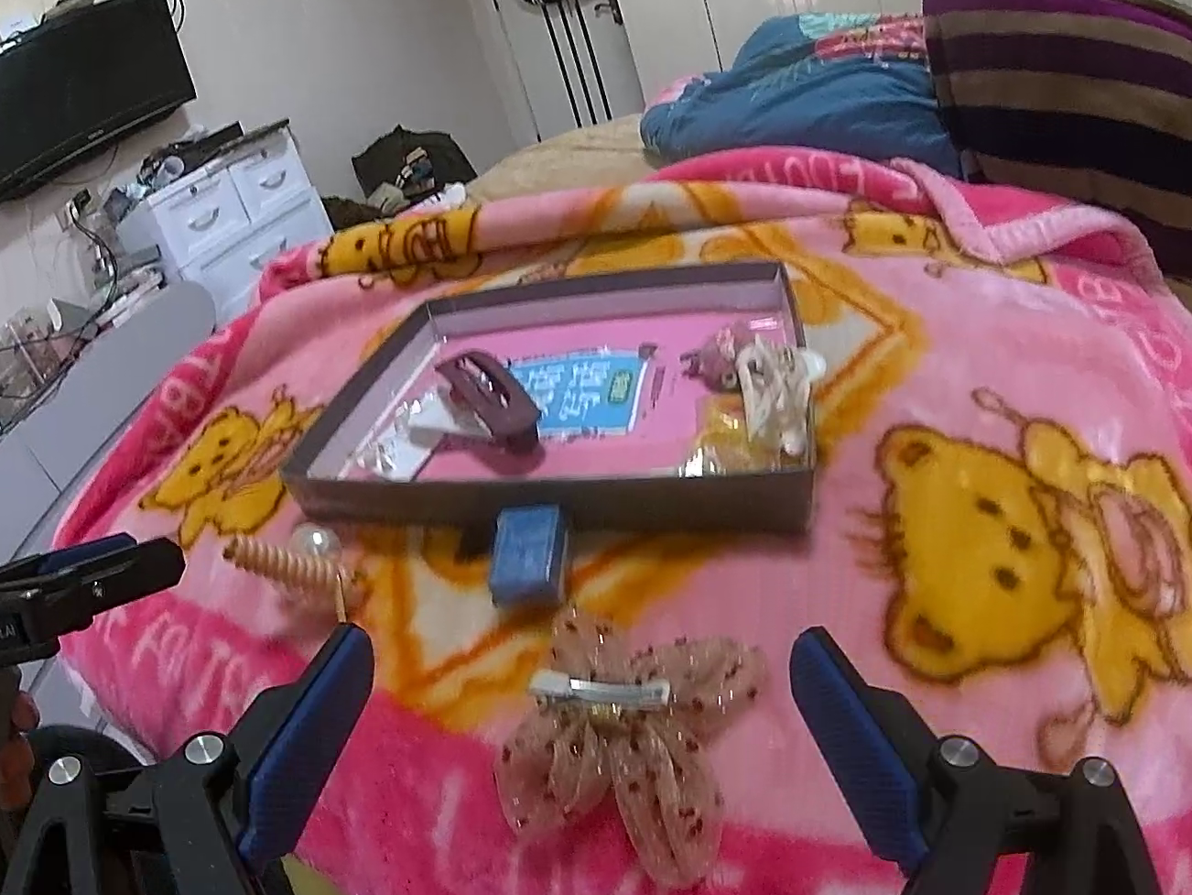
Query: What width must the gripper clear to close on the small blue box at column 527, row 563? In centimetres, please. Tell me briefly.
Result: Maybe 3.2 cm.
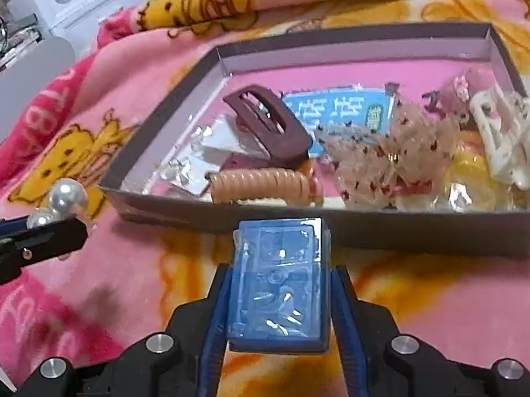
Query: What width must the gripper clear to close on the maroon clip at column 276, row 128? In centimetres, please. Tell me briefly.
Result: Maybe 3.2 cm.
